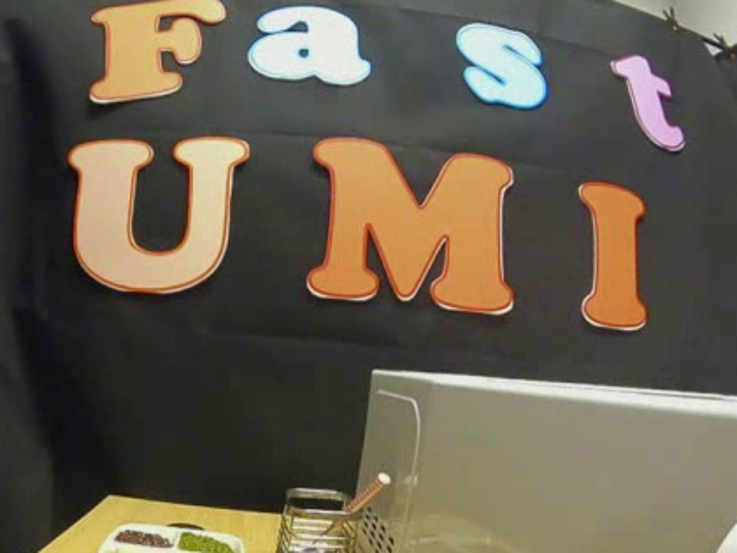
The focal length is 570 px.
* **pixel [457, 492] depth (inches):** 16.3
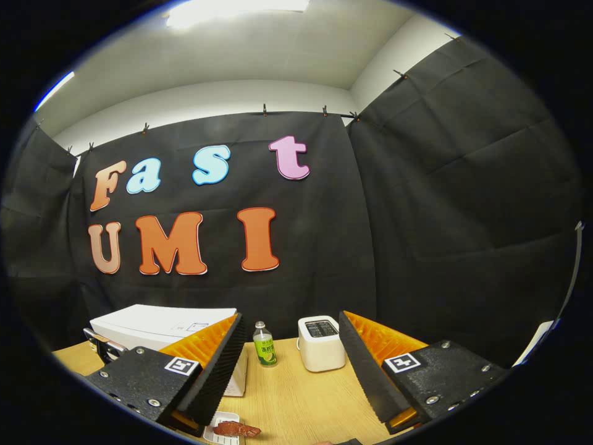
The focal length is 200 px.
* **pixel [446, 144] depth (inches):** 20.9
